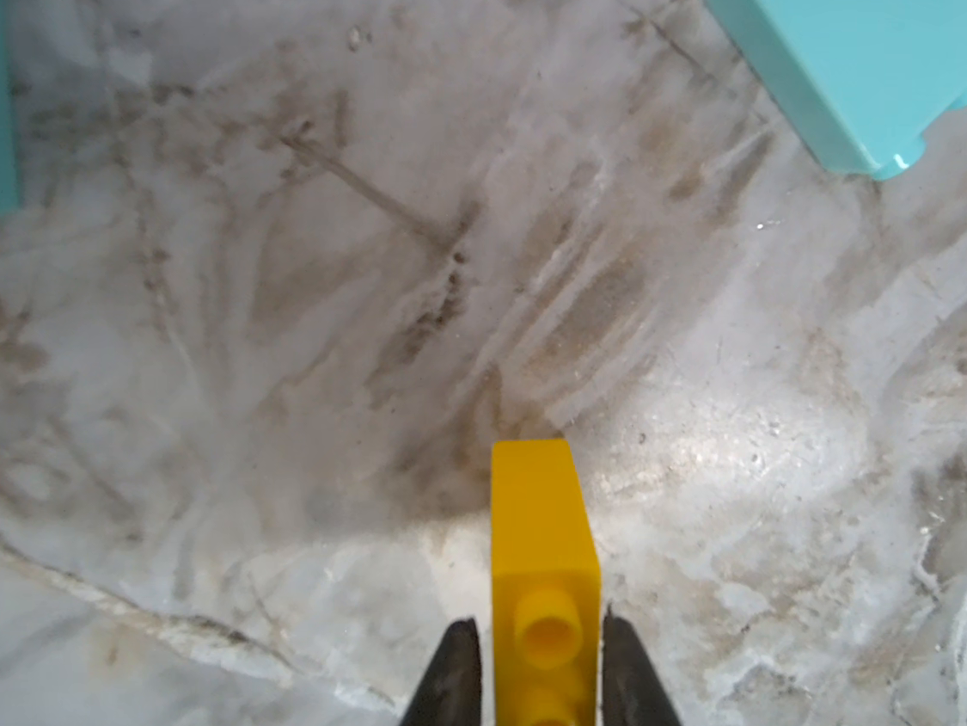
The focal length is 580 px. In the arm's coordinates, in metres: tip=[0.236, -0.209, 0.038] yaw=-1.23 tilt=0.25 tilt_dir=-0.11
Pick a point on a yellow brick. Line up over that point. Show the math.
Yellow brick: at (546, 567)
Where the gripper would land: (545, 649)
Offset right in the image ~ -0.001 m
Offset up in the image ~ 0.019 m
Image right, in the arm's axes = (cos(yaw), sin(yaw)) = (cos(-1.23), sin(-1.23)) = (0.334, -0.942)
Image up, in the arm's axes = (-sin(yaw), cos(yaw)) = (0.942, 0.334)
Move = offset right * image right + offset up * image up = -0.001 * (0.334, -0.942) + 0.019 * (0.942, 0.334) = (0.018, 0.007) m
Target = tip + move = (0.236, -0.209) + (0.018, 0.007) = (0.254, -0.202) m
Distance to move = sqrt(0.018**2 + 0.007**2) = 0.019 m
Lined up before moving (within 0.02 m)? 0.019 < 0.02, so yes
